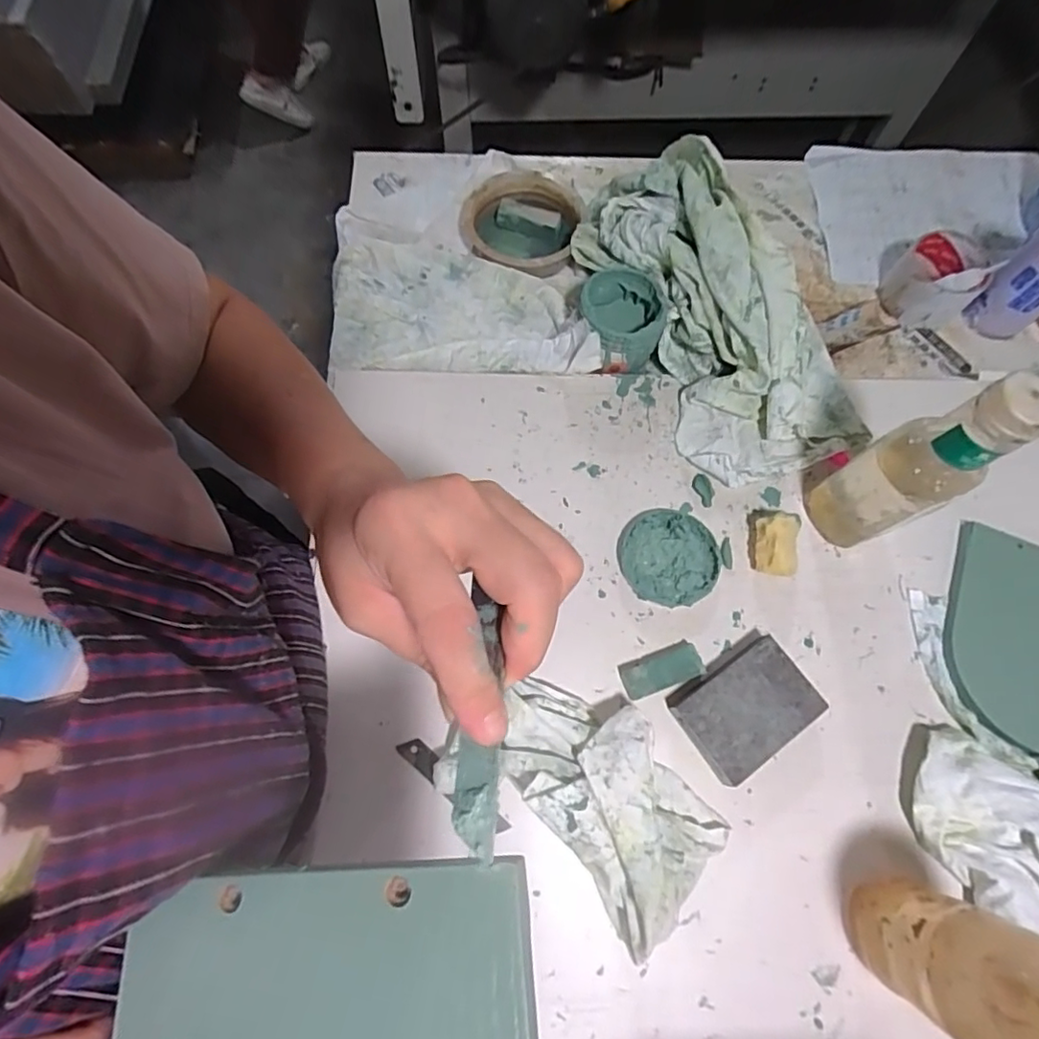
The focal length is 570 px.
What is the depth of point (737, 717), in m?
0.427
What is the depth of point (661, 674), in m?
0.446
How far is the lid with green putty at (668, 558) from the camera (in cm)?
48.5
